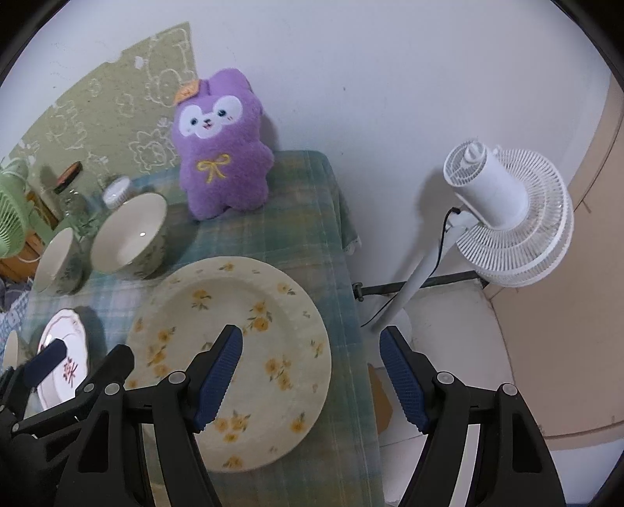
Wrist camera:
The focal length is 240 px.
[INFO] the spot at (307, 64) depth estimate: 27.0 cm.
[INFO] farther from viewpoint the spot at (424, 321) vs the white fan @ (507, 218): The spot at (424, 321).
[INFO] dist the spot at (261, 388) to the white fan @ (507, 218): 44.3 cm.
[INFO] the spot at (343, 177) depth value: 47.4 cm.
